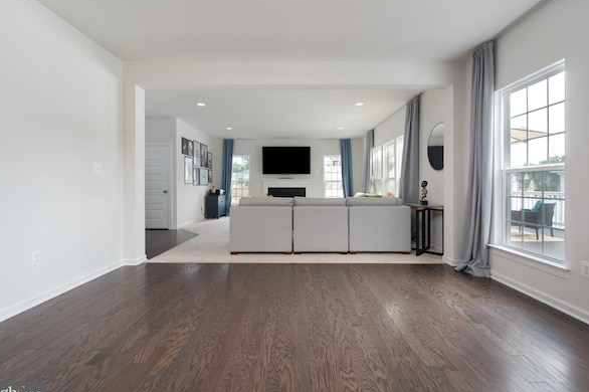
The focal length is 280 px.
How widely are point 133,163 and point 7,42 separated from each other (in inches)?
64.4

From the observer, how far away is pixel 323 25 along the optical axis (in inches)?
107

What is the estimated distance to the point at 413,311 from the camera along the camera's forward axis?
2.24 metres

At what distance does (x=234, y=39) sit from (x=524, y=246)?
3690 mm

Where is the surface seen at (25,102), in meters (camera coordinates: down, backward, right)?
(-0.77, -2.30, -2.21)

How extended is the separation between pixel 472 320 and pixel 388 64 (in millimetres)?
2957

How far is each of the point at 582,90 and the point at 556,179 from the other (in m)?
0.74

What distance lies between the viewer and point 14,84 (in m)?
2.21

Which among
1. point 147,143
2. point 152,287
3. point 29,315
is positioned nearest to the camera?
point 29,315

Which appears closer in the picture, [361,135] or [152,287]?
[152,287]

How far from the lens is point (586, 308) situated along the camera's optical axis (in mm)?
2041

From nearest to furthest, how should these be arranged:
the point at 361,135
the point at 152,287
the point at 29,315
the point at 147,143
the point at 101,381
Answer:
the point at 101,381, the point at 29,315, the point at 152,287, the point at 147,143, the point at 361,135

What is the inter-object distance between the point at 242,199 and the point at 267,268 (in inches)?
48.0

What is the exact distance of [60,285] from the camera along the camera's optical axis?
8.77 ft

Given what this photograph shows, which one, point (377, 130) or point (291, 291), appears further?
point (377, 130)

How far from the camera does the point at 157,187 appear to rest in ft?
22.0

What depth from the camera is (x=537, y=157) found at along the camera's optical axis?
8.44ft

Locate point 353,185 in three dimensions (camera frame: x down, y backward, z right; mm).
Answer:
(-354, -9169, 1947)

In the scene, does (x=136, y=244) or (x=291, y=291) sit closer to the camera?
(x=291, y=291)

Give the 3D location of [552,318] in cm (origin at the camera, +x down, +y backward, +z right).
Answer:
(92, -210, 195)

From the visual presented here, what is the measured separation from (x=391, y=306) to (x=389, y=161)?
187 inches

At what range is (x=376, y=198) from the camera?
4.29m

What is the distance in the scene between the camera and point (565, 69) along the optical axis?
2.17 meters
